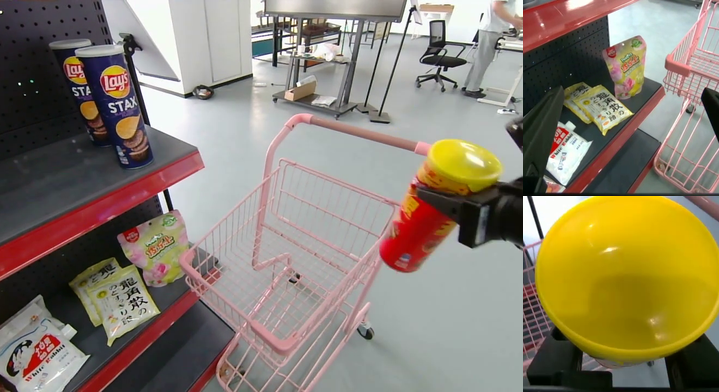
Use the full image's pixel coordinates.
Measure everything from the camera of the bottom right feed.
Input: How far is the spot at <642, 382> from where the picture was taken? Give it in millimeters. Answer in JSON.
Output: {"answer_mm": 1056}
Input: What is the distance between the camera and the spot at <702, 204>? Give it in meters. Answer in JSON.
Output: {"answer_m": 0.440}
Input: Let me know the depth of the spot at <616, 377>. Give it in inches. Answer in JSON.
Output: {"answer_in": 40.9}
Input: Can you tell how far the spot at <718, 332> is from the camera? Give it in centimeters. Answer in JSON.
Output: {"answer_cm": 130.6}
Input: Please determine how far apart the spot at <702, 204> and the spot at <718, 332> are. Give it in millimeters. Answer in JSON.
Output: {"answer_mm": 1100}
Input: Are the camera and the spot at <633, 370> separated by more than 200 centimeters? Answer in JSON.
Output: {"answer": false}
